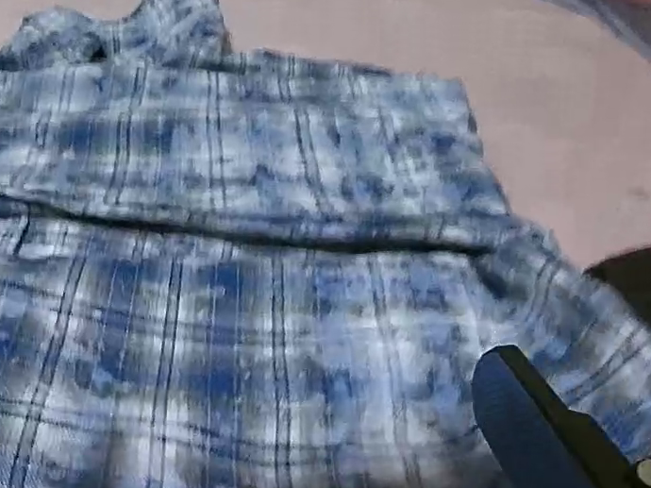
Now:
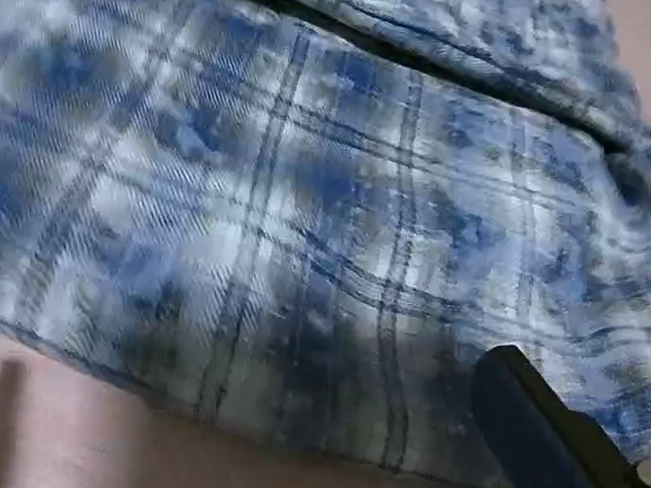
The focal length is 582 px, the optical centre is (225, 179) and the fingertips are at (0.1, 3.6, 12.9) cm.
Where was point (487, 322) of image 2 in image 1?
[366, 452]
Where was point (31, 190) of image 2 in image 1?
out of view
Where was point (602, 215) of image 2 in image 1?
[468, 323]
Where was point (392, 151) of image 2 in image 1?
[266, 337]
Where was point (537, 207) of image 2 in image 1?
[400, 342]
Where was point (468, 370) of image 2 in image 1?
out of view
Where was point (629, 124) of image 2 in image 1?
[487, 226]
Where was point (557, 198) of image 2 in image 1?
[420, 326]
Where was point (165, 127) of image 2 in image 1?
[82, 372]
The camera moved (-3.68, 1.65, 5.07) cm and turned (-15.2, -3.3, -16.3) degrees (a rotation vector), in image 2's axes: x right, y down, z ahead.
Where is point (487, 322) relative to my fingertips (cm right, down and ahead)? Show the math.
Match in image 1: (366, 452)
Lens distortion: too large to triangulate
Depth ≈ 15.0 cm
Right of the camera ≈ 7.4 cm
Down from the camera ≈ 4.1 cm
Offset = (right, down, depth) − fingertips = (7.4, 4.1, 15.0) − (0.1, 3.6, 12.9) = (7.3, 0.5, 2.1) cm
If I closed now, would that point be between the fingertips? no
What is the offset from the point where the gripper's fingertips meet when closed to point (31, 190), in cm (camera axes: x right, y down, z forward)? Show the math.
Match in image 1: out of view, so can't triangulate
Depth ≈ 15.6 cm
Right of the camera ≈ -5.4 cm
Down from the camera ≈ 0.3 cm
Offset = (right, down, depth) − fingertips = (-5.4, 0.3, 15.6) − (0.1, 3.6, 12.9) = (-5.5, -3.3, 2.7) cm
If I closed now, would that point be between the fingertips? no
